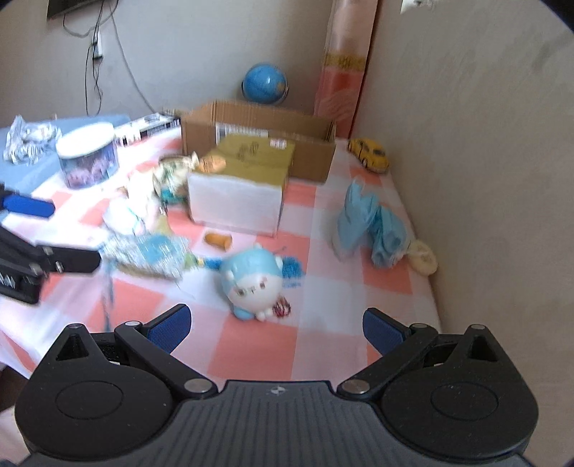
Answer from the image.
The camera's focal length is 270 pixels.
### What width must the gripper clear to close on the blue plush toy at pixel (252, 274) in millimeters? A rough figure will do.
~43 mm

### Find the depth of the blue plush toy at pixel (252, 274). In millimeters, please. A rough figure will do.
~181 mm

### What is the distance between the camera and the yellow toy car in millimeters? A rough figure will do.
~445 mm

